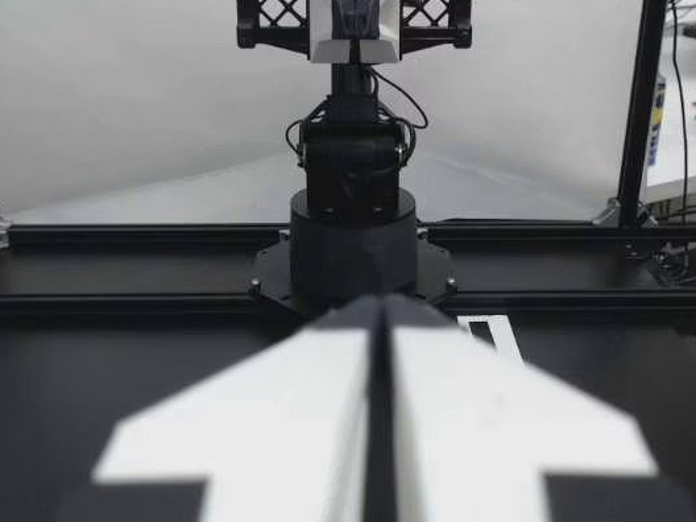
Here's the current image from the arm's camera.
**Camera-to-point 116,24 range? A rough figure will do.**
Depth: 90 centimeters.

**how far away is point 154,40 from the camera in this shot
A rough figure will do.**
92 centimeters or so.

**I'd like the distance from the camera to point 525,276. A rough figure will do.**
82 centimeters, roughly.

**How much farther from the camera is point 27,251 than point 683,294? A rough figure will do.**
Point 27,251 sits 14 centimeters further back.

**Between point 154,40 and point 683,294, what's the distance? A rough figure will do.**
Best guess: 60 centimeters.

